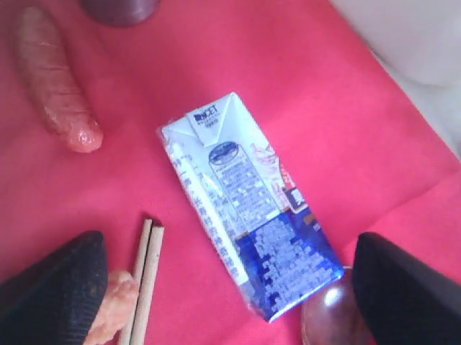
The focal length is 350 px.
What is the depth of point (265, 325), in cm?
19.7
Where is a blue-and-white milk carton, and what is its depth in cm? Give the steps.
Position in the image: (245, 202)
Edge pixels: (193, 110), (304, 299)
Size in pixels = √((304 - 193)² + (299 - 110)²) = 219 px
Physical size ≈ 10.3 cm
Depth = focal length × physical size / size in pixels = 350 × 10.3 / 219 = 16.5 cm
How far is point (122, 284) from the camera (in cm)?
17.7
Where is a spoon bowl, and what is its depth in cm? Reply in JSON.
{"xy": [335, 319], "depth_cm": 19.3}
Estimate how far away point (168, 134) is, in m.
0.175
